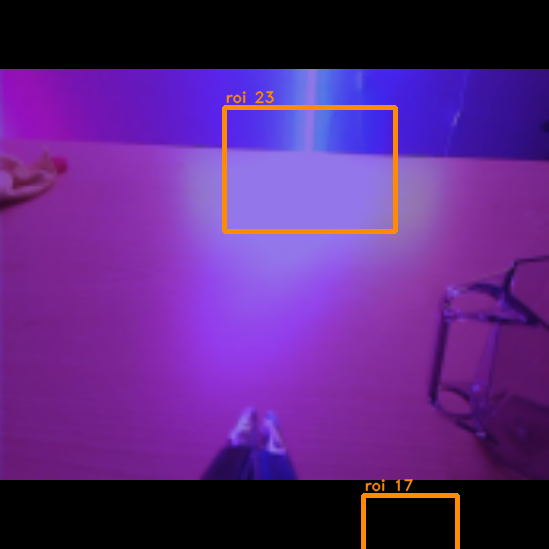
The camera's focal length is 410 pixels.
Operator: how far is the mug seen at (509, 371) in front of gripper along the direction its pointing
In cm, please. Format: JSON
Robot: {"result_cm": 8.5}
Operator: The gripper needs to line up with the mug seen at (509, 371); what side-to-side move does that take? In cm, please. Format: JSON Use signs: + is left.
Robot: {"left_cm": -10.9}
